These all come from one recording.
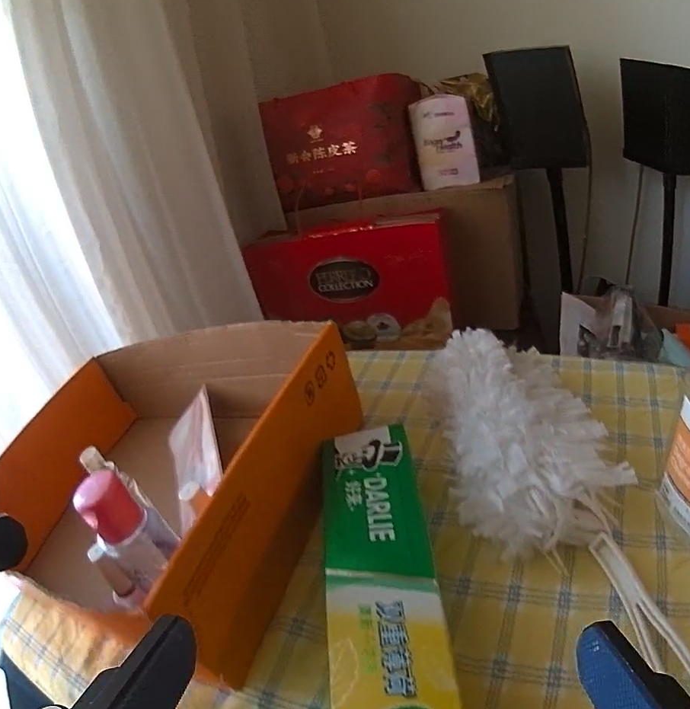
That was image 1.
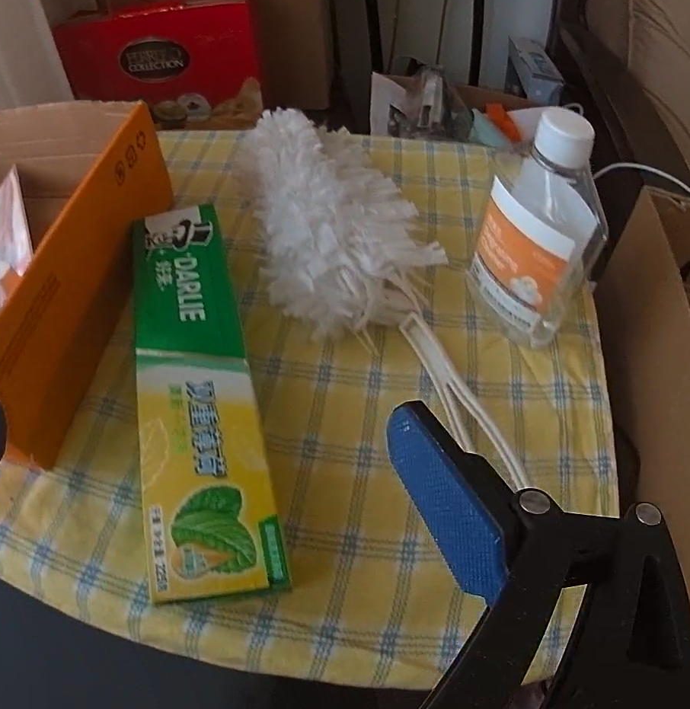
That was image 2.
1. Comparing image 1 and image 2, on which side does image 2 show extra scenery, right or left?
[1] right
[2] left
1
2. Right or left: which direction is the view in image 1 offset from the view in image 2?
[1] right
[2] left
2
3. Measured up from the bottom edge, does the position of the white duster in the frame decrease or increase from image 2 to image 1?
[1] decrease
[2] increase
1
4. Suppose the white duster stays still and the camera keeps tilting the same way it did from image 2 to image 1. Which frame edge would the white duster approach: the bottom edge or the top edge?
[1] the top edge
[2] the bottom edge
2
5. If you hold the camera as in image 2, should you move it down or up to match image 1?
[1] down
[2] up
2
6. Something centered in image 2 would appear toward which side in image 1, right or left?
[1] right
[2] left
1
